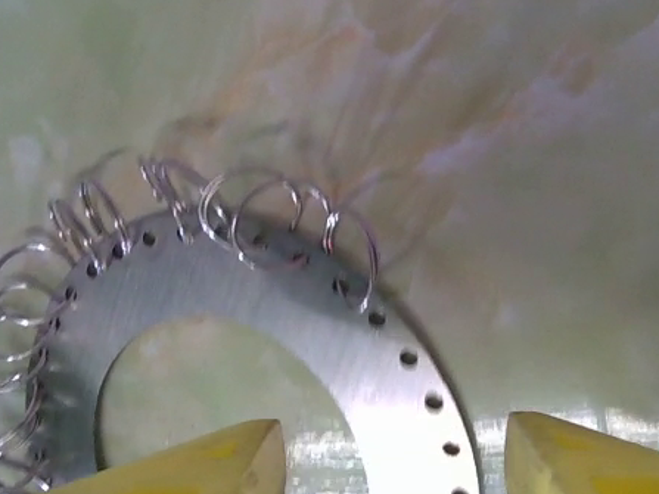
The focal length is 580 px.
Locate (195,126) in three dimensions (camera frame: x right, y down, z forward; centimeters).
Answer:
(-3.4, -3.1, 14.8)

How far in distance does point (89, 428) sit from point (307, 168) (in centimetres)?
10.8

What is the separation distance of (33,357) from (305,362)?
95 millimetres

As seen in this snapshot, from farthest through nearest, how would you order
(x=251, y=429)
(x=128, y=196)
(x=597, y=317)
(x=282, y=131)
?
(x=128, y=196) > (x=282, y=131) > (x=597, y=317) > (x=251, y=429)

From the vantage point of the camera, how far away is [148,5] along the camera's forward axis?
0.15 meters

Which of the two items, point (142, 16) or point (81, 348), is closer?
point (142, 16)

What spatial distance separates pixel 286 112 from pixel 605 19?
0.07 meters

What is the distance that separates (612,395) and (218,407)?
10.0cm

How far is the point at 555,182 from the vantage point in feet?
0.37

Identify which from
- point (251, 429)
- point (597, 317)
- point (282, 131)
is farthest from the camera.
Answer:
point (282, 131)

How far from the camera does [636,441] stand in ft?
0.38

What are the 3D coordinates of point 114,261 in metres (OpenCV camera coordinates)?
(-0.060, 0.004, 0.167)

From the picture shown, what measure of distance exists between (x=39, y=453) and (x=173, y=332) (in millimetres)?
71

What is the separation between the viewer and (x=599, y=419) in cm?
11.9

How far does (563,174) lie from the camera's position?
11.3 centimetres

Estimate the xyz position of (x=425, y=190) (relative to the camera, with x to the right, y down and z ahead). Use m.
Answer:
(0.021, -0.012, 0.126)

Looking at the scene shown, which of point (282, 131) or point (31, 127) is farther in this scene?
point (31, 127)

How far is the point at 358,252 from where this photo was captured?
13.5cm

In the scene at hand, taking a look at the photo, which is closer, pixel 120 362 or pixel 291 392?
pixel 291 392

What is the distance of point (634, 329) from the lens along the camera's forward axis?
112 millimetres

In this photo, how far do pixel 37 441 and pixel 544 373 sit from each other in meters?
0.16

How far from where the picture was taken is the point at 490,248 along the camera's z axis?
0.400ft

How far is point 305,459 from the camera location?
0.15m
